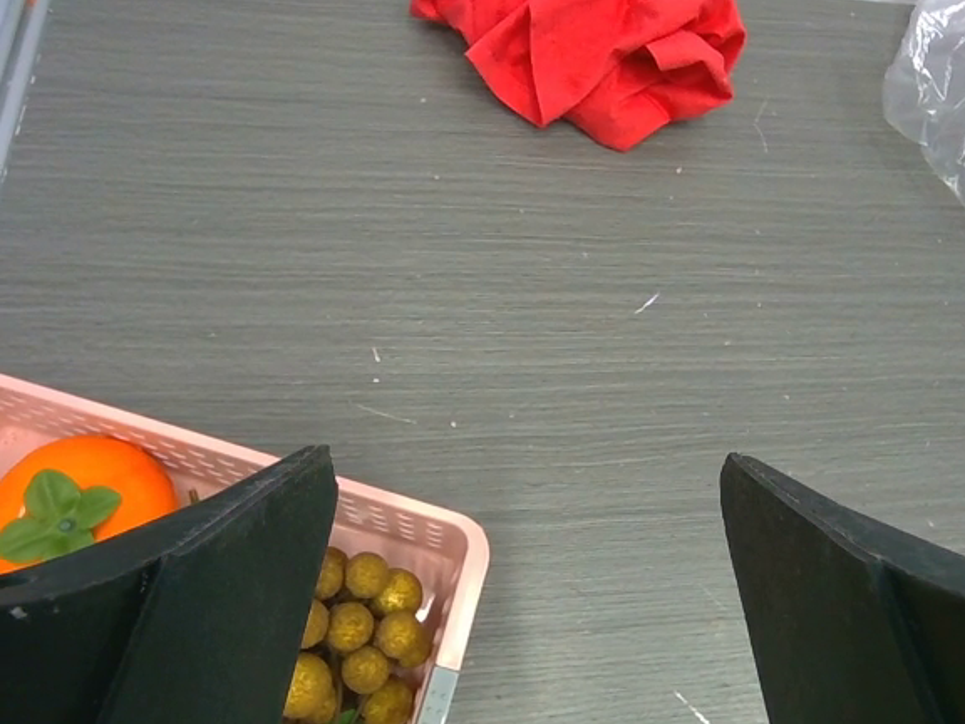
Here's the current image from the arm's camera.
Query: After going 6in forward, am I still short of the basket at (438, 543)? True or false?
Result: false
Query: How far ahead of your fingertips is the orange at (118, 465), counting only the way the gripper faces (inches)? Round it.
Result: 3in
